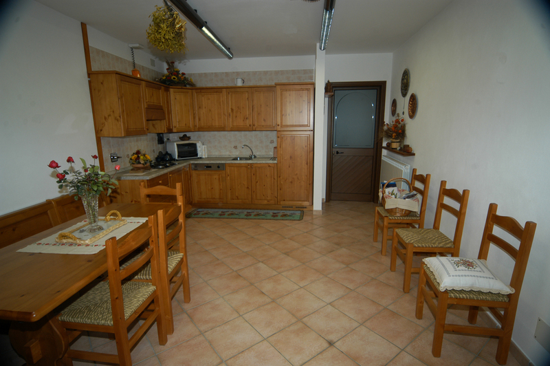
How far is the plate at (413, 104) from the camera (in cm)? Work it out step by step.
Opposite edges: (413, 92), (412, 119)
Actual size: about 34.7 cm
Size in pixels = sqrt((413 - 412)^2 + (119 - 92)^2) = 27 px
Focal length: about 270 px
Distance from the camera = focal length * actual size / size in pixels = 270 * 34.7 / 27 = 347.0 cm
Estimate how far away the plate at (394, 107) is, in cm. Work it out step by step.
Opposite edges: (394, 98), (393, 116)
Actual size: about 29.3 cm
Size in pixels = sqrt((394 - 393)^2 + (116 - 98)^2) = 18 px
Distance from the camera = focal length * actual size / size in pixels = 270 * 29.3 / 18 = 439.5 cm
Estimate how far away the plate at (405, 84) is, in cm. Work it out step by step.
Opposite edges: (405, 68), (404, 97)
Actual size: about 40.8 cm
Size in pixels = sqrt((405 - 404)^2 + (97 - 68)^2) = 29 px
Distance from the camera = focal length * actual size / size in pixels = 270 * 40.8 / 29 = 379.9 cm
